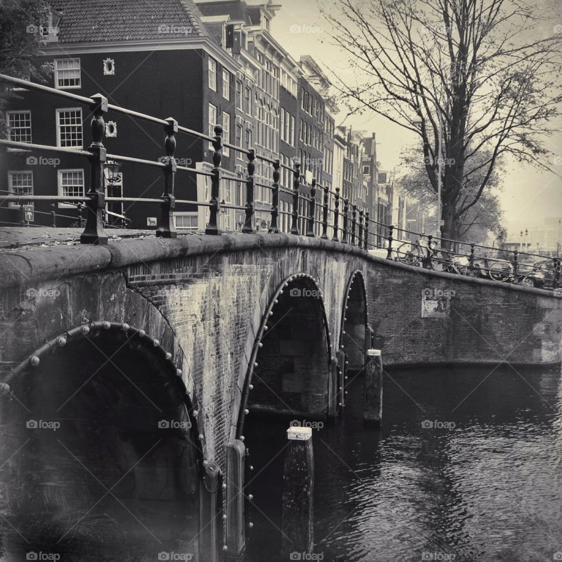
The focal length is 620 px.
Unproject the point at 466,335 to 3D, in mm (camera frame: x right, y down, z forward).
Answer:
(5846, 1706, 19336)

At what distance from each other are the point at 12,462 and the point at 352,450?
808 cm

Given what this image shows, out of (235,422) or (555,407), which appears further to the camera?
(555,407)

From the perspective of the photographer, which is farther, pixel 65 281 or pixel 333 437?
pixel 333 437

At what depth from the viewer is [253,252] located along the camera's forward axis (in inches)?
317

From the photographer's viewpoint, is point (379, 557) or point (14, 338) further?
point (379, 557)

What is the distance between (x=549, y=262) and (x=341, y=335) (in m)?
18.8

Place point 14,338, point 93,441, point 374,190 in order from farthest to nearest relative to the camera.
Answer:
point 374,190, point 93,441, point 14,338

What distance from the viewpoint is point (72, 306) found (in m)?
4.02

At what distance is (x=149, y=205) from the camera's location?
2039 cm

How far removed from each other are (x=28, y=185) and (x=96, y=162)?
1201 centimetres

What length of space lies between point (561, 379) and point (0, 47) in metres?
17.7

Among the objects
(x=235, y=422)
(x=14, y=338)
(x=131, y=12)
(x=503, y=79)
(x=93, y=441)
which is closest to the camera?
(x=14, y=338)

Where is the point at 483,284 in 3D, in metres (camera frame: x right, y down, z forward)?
(6.34, 0.10, 19.18)

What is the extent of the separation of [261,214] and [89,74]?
13.4 metres

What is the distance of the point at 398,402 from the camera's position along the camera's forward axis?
15.8 metres

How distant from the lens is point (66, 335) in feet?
12.9

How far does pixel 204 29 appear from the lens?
1722 centimetres

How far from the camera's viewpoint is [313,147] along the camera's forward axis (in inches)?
1372

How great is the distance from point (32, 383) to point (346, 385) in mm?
13204

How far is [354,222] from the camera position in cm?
1553

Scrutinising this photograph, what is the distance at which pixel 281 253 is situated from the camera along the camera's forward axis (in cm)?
935

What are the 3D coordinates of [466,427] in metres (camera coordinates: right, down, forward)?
(4.25, 3.36, 14.02)
